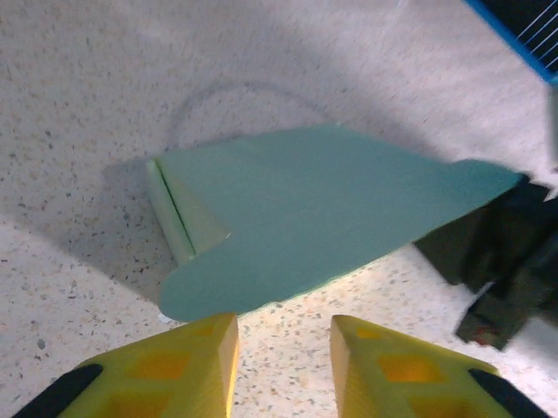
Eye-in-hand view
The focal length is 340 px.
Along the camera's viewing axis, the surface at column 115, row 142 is 249 millimeters out.
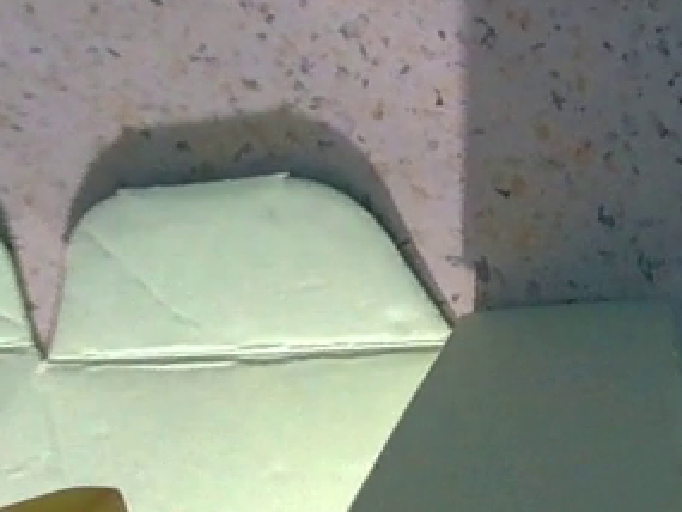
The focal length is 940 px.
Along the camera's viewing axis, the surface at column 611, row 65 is 162 millimeters out.
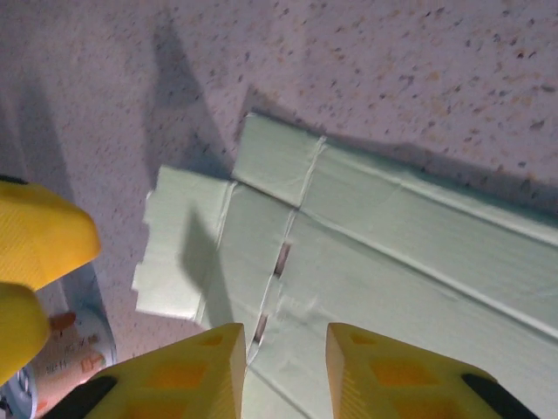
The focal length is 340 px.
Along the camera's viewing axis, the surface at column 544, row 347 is 118 millimeters out.
